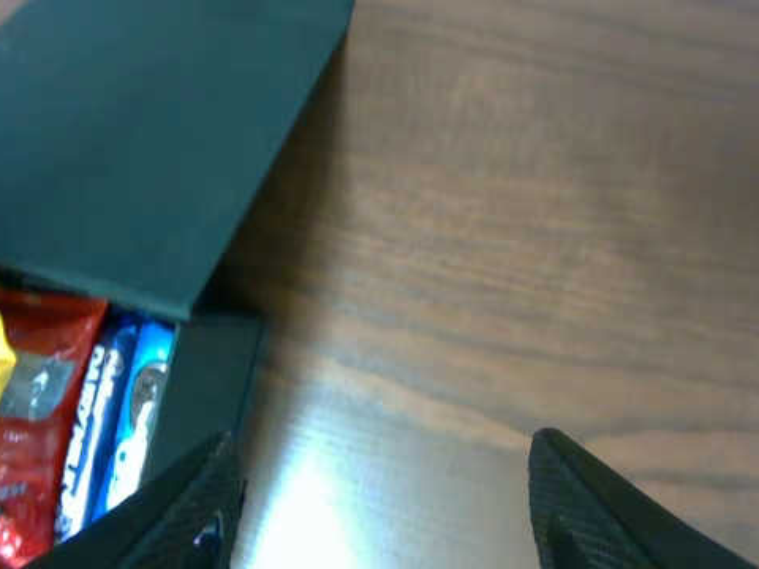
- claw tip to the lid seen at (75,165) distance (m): 0.223
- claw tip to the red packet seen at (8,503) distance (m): 0.224
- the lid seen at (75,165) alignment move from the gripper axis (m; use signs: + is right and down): -0.144, -0.021
